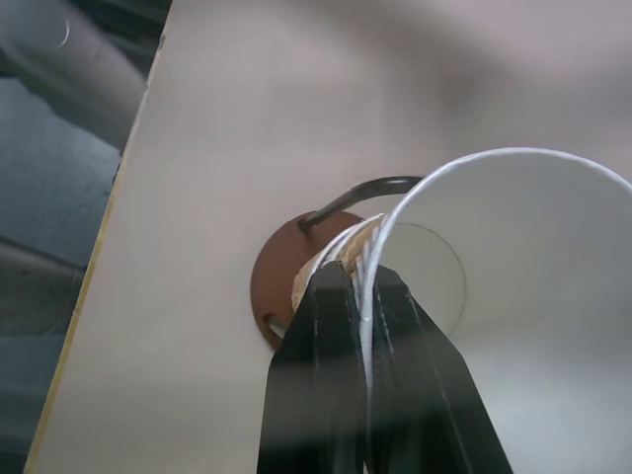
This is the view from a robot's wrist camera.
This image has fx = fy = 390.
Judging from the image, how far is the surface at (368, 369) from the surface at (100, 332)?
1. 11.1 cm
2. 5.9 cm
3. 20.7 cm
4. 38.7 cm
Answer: 3
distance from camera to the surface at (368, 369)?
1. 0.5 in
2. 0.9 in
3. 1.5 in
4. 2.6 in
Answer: 4
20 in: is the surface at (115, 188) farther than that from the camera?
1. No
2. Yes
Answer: 1
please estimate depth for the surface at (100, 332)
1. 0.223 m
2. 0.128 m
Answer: 1
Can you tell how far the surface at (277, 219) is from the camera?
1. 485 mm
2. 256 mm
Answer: 2
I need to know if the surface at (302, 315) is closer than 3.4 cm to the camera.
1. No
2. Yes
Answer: 1
